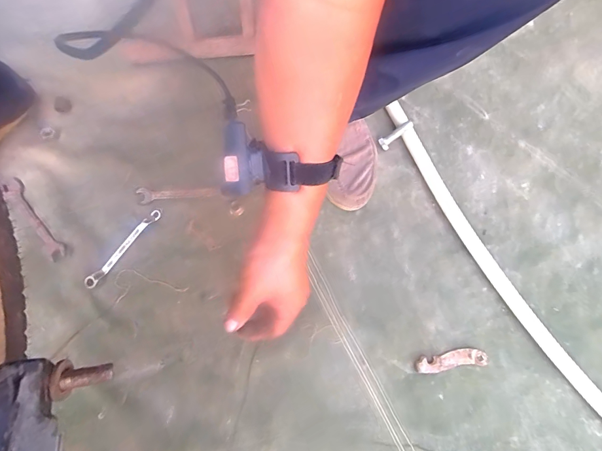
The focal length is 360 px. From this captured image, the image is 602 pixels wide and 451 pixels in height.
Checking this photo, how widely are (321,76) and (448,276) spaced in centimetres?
37.5

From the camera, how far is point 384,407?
47.9 cm

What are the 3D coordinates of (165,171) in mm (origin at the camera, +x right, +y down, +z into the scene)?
(-208, -83, 557)

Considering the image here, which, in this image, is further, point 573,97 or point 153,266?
point 573,97

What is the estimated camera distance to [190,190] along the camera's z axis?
0.554 meters

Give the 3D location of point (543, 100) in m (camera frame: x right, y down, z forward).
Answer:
(0.407, -0.210, 0.611)

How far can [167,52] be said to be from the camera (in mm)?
624

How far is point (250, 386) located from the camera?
472mm

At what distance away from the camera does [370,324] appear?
509 millimetres

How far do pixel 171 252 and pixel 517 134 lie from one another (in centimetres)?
58.3

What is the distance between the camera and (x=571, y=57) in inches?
24.45

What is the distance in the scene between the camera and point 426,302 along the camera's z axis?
52.3 centimetres

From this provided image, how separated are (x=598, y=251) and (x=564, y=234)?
57mm

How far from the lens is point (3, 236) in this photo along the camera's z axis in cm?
32.3

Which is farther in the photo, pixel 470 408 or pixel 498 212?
pixel 498 212

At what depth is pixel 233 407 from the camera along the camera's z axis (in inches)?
18.32

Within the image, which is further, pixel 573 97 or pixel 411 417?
pixel 573 97

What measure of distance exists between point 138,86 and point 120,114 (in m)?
0.058

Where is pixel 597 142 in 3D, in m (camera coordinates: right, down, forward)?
(0.480, -0.134, 0.591)

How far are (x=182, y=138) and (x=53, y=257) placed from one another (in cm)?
25.1

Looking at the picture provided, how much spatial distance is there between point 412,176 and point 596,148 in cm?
30.6
